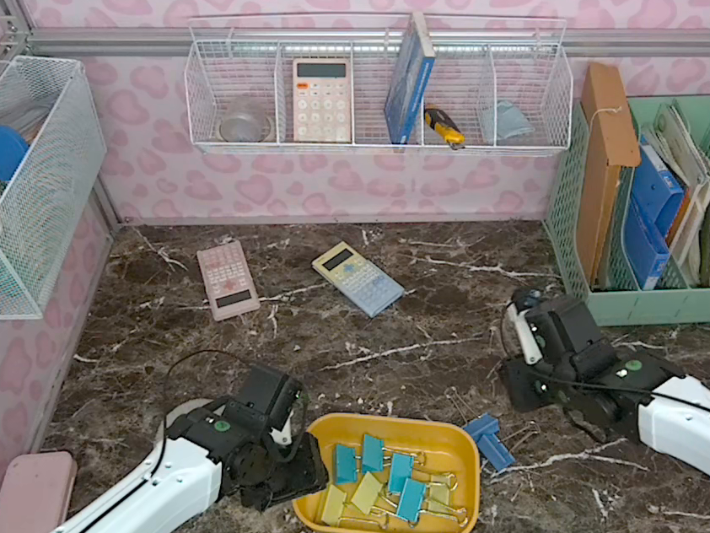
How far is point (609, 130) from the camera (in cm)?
86.9
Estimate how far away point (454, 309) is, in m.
1.096
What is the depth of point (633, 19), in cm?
97.1
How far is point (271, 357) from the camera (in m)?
1.037
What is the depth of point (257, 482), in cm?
69.6
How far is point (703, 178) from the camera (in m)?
0.921
